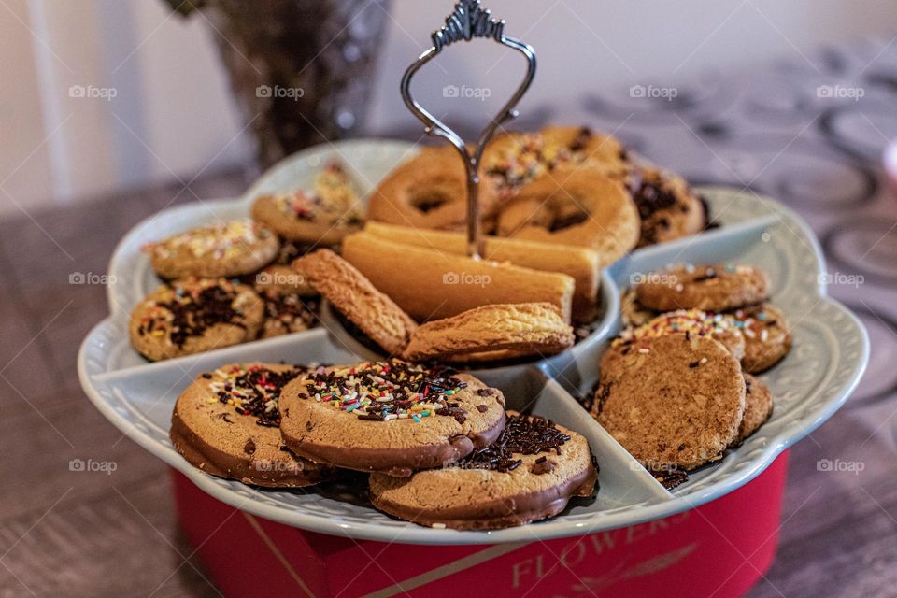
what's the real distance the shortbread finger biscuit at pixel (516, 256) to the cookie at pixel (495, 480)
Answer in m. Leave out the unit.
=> 0.12
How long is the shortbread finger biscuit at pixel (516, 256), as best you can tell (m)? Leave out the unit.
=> 0.08
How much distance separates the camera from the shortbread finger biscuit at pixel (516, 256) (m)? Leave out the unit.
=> 0.50
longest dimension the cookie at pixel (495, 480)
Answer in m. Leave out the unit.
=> 0.06
